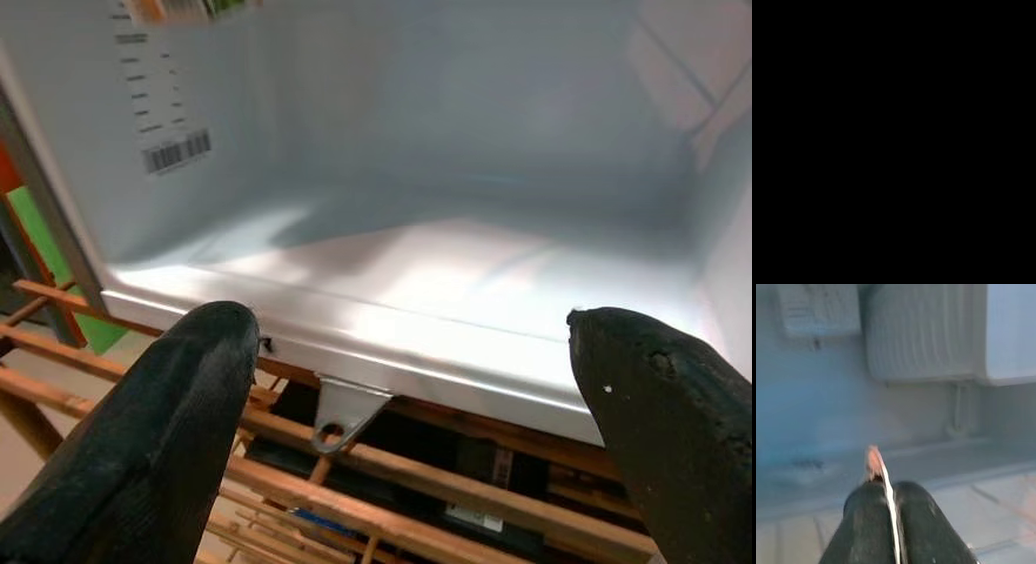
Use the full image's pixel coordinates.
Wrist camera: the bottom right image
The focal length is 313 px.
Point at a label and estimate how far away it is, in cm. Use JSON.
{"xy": [817, 307], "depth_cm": 31.2}
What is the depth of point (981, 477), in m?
0.32
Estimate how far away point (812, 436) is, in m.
0.39
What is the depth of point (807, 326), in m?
0.32
